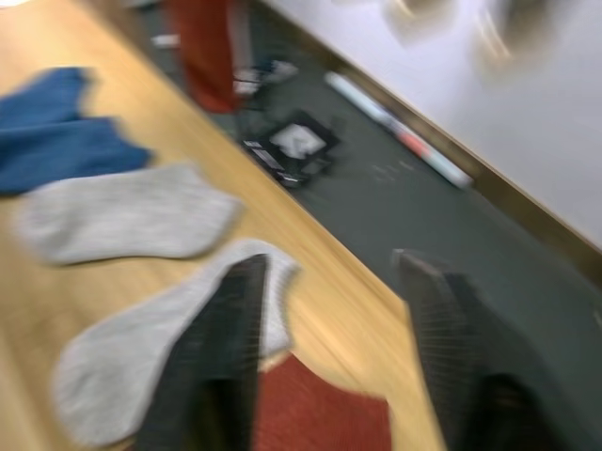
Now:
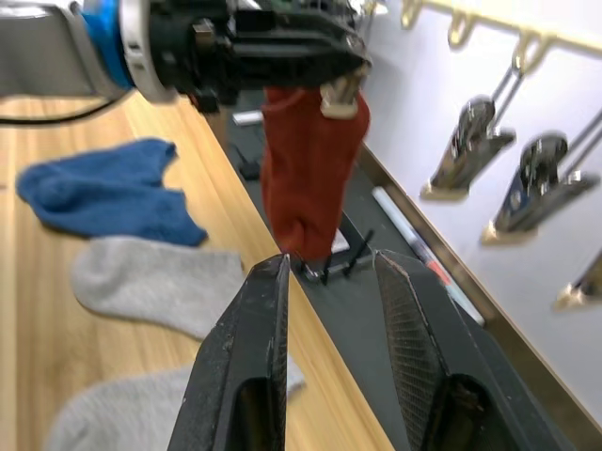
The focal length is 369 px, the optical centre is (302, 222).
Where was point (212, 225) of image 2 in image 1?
[152, 142]
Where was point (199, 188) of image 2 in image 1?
[128, 109]
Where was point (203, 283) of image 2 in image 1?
[163, 202]
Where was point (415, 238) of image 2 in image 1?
[384, 115]
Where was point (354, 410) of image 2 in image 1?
[352, 276]
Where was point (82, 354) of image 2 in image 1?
[59, 308]
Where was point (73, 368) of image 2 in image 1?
[55, 324]
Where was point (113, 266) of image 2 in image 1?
[59, 214]
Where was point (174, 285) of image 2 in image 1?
[132, 213]
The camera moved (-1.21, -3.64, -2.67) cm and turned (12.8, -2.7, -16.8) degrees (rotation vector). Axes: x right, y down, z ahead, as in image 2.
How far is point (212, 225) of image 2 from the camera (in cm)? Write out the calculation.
Same point in image 1: (152, 142)
Lens distortion: small
With the camera's turn undone = (152, 142) rotated by (-12.8, 2.7, 16.8) degrees = (193, 190)
Shift in y = 190 - 225 = -35 px
Pixels from centre = 190 - 222 = -32 px
Depth = (focal length × move down - pixels from centre × move ahead) / shift = (369 × (-3.64) - (-32) × (-2.67)) / (-35) = (-1343.16 - 85.44) / (-35) = -1428.6 / (-35) = 40.8 cm
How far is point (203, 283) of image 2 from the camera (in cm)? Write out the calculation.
Same point in image 1: (163, 202)
Lens distortion: small
With the camera's turn undone = (163, 202) rotated by (-12.8, 2.7, 16.8) degrees = (182, 247)
Shift in y = 247 - 283 = -36 px
Pixels from centre = 247 - 222 = 25 px
Depth = (focal length × move down - pixels from centre × move ahead) / shift = (369 × (-3.64) - 25 × (-2.67)) / (-36) = (-1343.16 - (-66.75)) / (-36) = -1276.41 / (-36) = 35.5 cm
